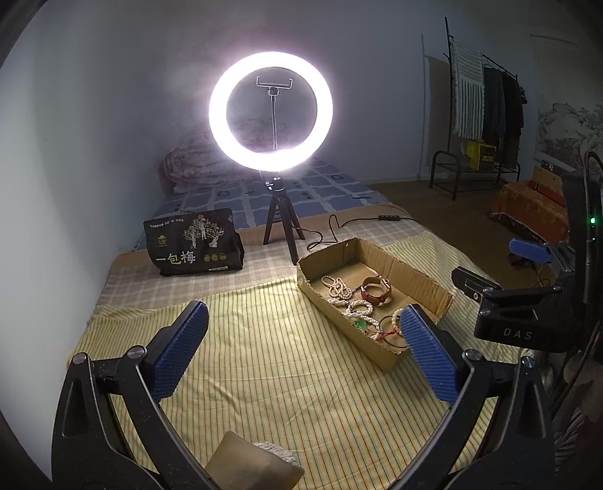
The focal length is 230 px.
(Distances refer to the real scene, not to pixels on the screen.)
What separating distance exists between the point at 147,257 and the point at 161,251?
6.12 inches

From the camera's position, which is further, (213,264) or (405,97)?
(405,97)

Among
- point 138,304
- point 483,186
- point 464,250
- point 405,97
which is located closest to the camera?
point 138,304

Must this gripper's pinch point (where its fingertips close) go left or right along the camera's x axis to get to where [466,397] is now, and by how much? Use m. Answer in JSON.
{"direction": "right", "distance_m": 0.050}

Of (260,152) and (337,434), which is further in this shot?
(260,152)

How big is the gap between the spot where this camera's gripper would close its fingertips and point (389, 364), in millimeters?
237

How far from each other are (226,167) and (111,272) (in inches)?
32.32

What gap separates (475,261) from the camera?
1008 millimetres

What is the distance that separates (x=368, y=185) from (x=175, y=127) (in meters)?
1.668

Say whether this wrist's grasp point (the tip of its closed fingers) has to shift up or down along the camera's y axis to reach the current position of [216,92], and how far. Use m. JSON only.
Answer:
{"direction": "up", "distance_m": 0.305}

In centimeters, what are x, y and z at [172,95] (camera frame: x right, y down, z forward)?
(-88.4, -96.6, 117.9)

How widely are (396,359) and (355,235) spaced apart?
41.4cm

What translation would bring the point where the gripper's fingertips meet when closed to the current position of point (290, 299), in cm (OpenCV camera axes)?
(-2.3, 8.5, 30.9)

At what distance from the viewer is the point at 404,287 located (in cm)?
42.4

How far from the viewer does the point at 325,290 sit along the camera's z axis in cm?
44.9

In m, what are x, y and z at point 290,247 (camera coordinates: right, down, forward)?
(-0.027, 0.023, 0.552)

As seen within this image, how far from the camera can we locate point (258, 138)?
0.440 metres

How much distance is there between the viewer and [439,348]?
7.3 cm

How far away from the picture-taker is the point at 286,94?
0.413m

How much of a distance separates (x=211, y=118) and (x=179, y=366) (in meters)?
0.427

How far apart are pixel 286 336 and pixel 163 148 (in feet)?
4.136

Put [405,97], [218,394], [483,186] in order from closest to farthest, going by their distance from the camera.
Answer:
1. [218,394]
2. [405,97]
3. [483,186]

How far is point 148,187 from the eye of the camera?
882mm

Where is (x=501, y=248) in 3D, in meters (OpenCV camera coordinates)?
(1.260, 0.067, 1.068)

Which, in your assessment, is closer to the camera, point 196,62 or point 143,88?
point 143,88

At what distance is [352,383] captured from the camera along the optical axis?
0.930 feet

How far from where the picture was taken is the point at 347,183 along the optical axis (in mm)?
1104
